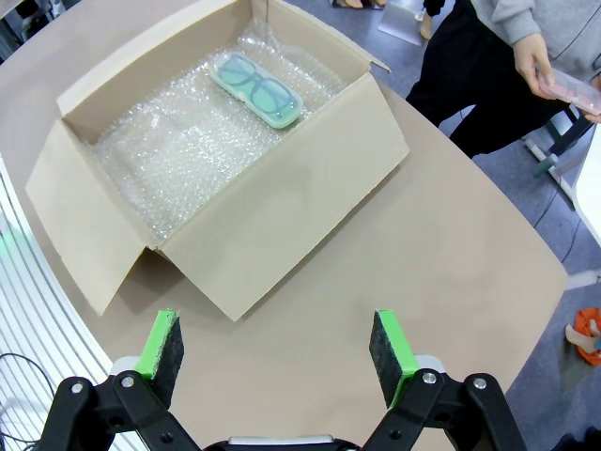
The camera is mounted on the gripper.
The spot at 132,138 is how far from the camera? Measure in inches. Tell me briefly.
Looking through the camera, the spot at 132,138 is about 17.9 inches away.
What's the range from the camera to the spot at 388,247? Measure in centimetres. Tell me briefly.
From the viewpoint of this photo, the spot at 388,247 is 45.0 centimetres away.
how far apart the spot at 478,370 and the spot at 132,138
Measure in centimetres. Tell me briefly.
The 3D distance between the spot at 478,370 and the spot at 132,138 comes to 61.2 centimetres.
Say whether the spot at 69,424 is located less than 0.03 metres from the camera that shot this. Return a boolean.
false
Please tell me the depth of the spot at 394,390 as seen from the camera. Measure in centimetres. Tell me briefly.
The spot at 394,390 has a depth from the camera of 10.1 centimetres.
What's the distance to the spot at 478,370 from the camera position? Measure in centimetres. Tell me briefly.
The estimated depth of the spot at 478,370 from the camera is 41.1 centimetres.
